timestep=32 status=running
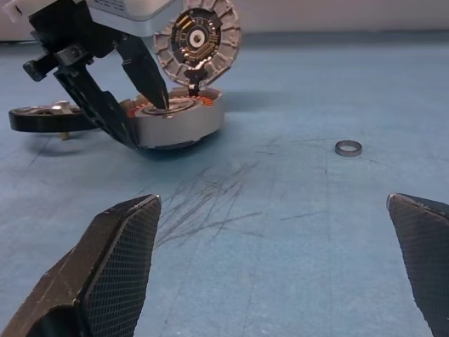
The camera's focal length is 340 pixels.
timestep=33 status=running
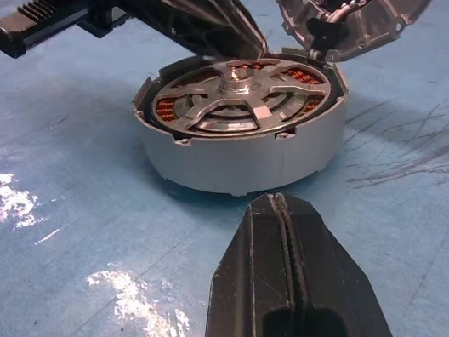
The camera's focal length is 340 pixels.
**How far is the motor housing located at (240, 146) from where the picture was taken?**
12.8 centimetres

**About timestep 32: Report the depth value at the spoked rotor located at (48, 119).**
30.2 centimetres

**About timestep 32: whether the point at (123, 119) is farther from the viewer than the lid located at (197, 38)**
No

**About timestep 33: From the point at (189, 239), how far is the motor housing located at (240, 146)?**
4.4 centimetres

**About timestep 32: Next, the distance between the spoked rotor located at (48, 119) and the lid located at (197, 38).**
15.9 centimetres

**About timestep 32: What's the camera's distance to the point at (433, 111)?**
32.2 centimetres

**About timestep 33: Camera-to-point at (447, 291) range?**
10.6 centimetres

